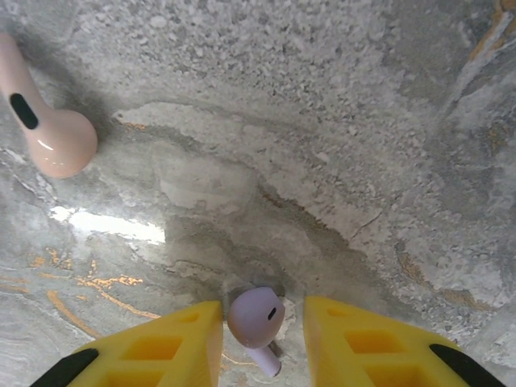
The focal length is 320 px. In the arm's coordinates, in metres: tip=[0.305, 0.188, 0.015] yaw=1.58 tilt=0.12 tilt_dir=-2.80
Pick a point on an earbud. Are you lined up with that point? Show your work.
Earbud: at (256, 314)
Spot straight below the gripper: (262, 313)
Offset right in the picture ≈ -0.002 m
Offset up in the picture ≈ 0.003 m
Picture right, in the arm's axes = (cos(yaw), sin(yaw)) = (cos(1.58), sin(1.58)) = (-0.009, 1.000)
Picture up, in the arm's axes = (-sin(yaw), cos(yaw)) = (-1.000, -0.009)
Move = offset right * picture right + offset up * picture up = -0.002 * (-0.009, 1.000) + 0.003 * (-1.000, -0.009) = (-0.003, -0.002) m
Target = tip + move = (0.305, 0.188) + (-0.003, -0.002) = (0.302, 0.186) m
Distance to move = sqrt((-0.003)^2 + (-0.002)^2) = 0.004 m
Lined up (within 0.02 m)? 0.004 < 0.02, so yes
